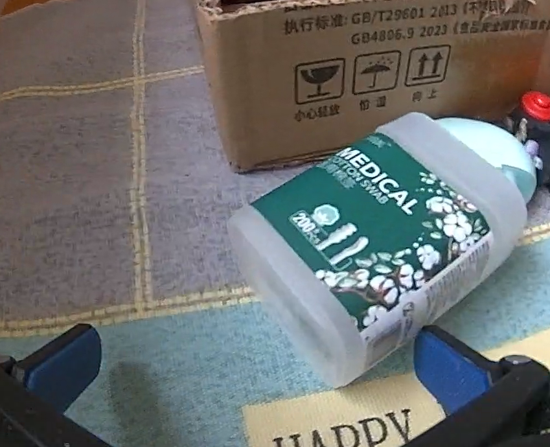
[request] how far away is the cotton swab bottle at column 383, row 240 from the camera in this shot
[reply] 13.4 cm
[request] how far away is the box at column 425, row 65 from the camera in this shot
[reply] 18.4 cm
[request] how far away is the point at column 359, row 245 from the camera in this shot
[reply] 13.4 cm
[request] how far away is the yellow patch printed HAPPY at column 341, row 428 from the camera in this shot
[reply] 14.0 cm
